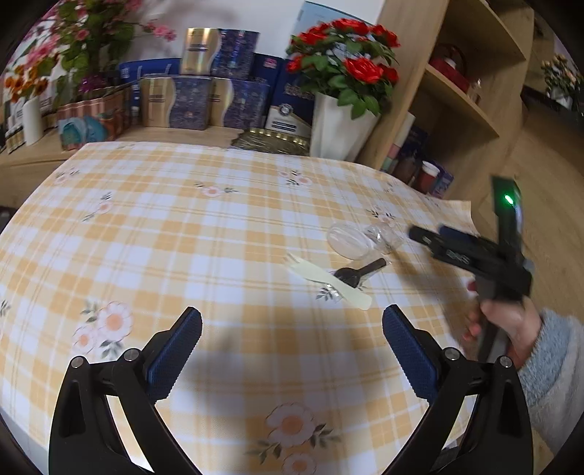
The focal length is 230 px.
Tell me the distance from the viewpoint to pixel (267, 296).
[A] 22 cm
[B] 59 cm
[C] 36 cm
A
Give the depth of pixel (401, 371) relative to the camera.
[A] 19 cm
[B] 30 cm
A
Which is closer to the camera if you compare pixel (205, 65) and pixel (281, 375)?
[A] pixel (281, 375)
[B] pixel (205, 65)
A
